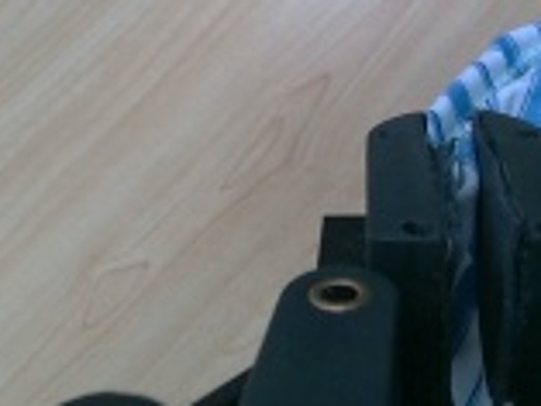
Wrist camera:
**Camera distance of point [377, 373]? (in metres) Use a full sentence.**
The depth of point [377, 373] is 0.061 metres.

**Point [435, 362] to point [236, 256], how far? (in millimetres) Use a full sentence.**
Point [435, 362] and point [236, 256] sit about 195 millimetres from each other.

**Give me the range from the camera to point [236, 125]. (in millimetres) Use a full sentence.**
The range from the camera to point [236, 125] is 298 millimetres.

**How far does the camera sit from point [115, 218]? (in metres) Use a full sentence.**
From the lens, point [115, 218] is about 0.299 metres away.

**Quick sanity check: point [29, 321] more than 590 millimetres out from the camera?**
no

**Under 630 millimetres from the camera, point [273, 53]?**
yes

